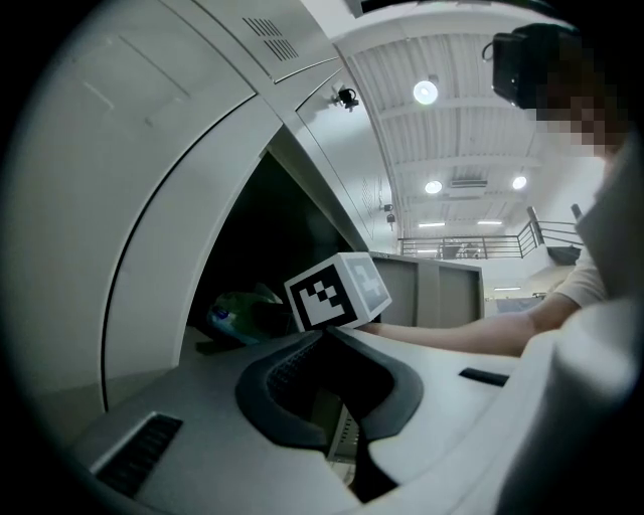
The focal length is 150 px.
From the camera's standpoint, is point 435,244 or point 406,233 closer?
point 435,244

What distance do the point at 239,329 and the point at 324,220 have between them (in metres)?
0.206

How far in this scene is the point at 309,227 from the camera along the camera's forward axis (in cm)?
23.8

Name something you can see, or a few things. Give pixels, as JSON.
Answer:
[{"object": "railing", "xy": [473, 245]}, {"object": "locker", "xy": [191, 151]}]

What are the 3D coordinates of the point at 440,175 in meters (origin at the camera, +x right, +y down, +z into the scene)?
(3.425, -2.380, 3.479)

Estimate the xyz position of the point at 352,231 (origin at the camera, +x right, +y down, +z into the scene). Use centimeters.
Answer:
(4.6, -3.9, 23.4)

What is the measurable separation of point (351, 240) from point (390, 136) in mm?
4429

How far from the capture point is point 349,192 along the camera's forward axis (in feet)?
0.691

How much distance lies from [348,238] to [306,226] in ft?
0.236

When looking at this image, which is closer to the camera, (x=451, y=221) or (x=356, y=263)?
(x=356, y=263)

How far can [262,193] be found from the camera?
17.2 centimetres

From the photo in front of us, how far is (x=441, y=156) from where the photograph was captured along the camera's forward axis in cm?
305.3

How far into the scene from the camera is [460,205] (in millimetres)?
3952

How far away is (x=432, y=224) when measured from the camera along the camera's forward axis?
4941mm

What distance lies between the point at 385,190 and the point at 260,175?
1.753 feet

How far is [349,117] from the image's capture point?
0.234 m

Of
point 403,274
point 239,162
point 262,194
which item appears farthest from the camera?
point 403,274

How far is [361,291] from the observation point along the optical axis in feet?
0.367
